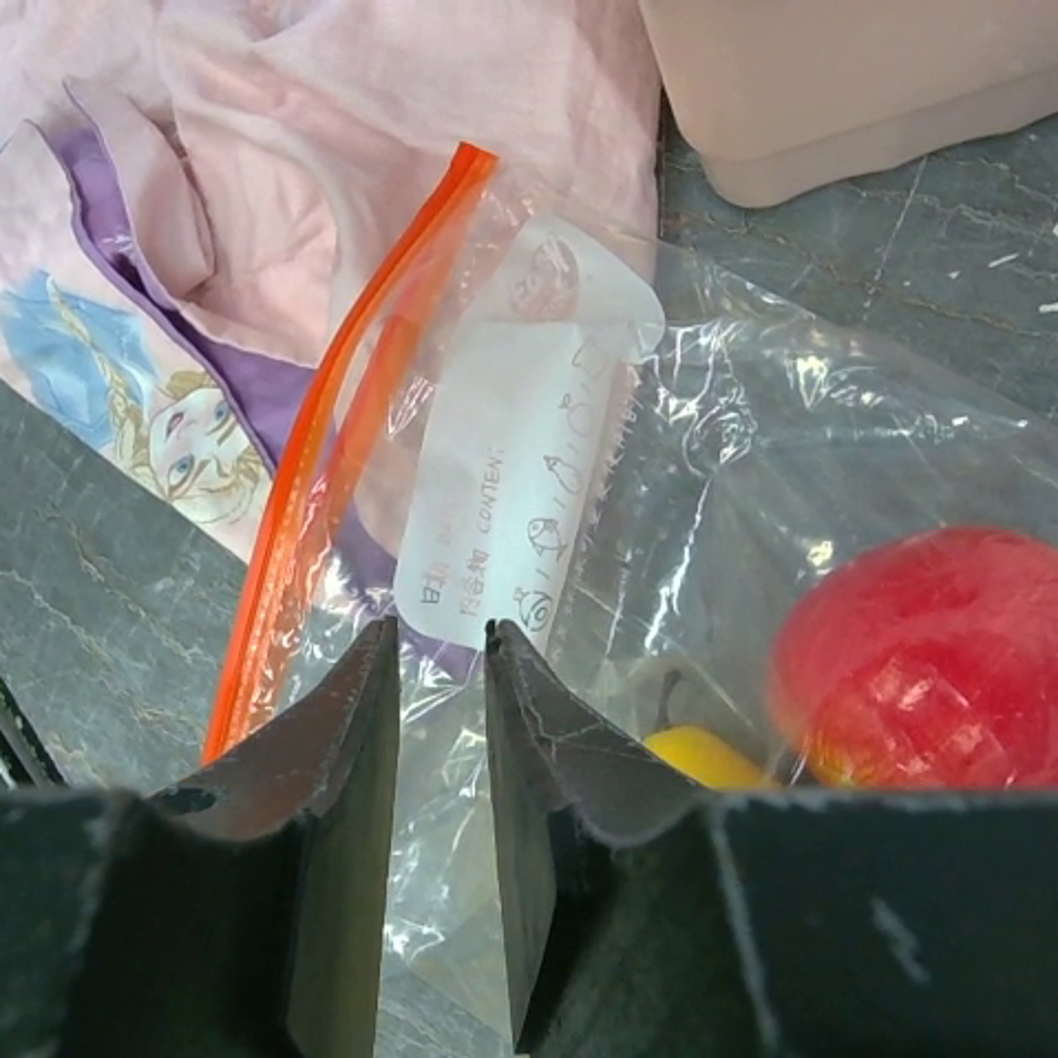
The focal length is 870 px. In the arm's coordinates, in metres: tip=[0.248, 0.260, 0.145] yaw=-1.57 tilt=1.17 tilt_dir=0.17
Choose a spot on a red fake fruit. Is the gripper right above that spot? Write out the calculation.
Red fake fruit: at (964, 657)
Going straight down, the gripper lands at: (604, 685)
Offset right in the image ≈ 0.089 m
Offset up in the image ≈ -0.002 m
Image right, in the arm's axes = (cos(yaw), sin(yaw)) = (cos(-1.57), sin(-1.57)) = (0.001, -1.000)
Image up, in the arm's axes = (-sin(yaw), cos(yaw)) = (1.000, 0.001)
Move = offset right · image right + offset up · image up = 0.089 · (0.001, -1.000) + (-0.002) · (1.000, 0.001) = (-0.002, -0.089) m
Goal = tip + move = (0.248, 0.260) + (-0.002, -0.089) = (0.246, 0.171) m
Length of the move = √((-0.002)² + (-0.089)²) = 0.089 m
Lined up (within 0.02 m)? 0.089 ≥ 0.02, so no
